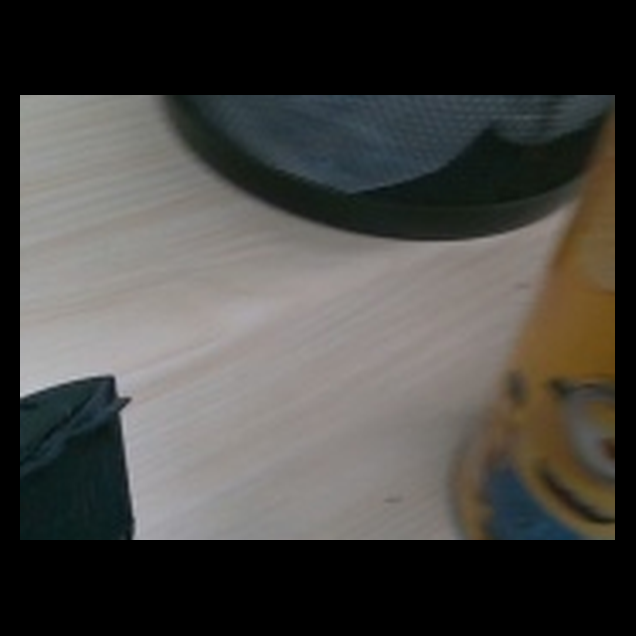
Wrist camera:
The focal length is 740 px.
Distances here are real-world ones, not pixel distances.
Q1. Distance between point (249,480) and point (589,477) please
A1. about 9.6 cm

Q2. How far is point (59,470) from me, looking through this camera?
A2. about 7.9 cm

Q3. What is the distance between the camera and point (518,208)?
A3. about 25.5 cm

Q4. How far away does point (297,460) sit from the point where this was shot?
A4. about 20.5 cm

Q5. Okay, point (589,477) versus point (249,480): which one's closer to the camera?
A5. point (589,477)

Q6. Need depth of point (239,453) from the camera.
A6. about 20.5 cm

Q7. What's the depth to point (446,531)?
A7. about 18.9 cm

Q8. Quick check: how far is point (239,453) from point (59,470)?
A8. about 12.8 cm

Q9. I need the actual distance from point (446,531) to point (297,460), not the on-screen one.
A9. about 4.6 cm

